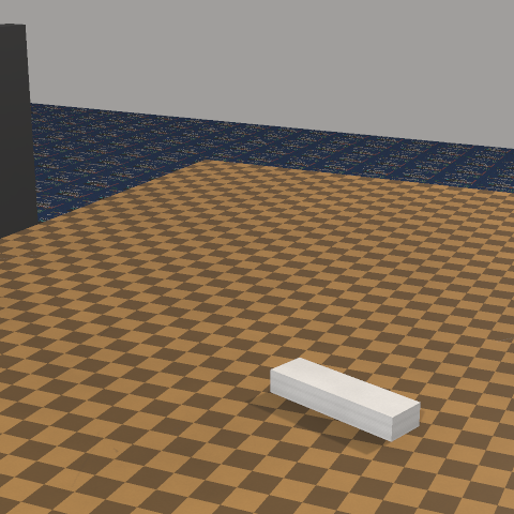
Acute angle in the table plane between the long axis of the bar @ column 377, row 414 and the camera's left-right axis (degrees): 45 degrees
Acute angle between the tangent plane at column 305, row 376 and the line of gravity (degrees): 89 degrees
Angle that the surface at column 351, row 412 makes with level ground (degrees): 90 degrees
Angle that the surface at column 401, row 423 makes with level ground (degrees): 90 degrees
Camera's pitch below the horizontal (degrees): 17 degrees
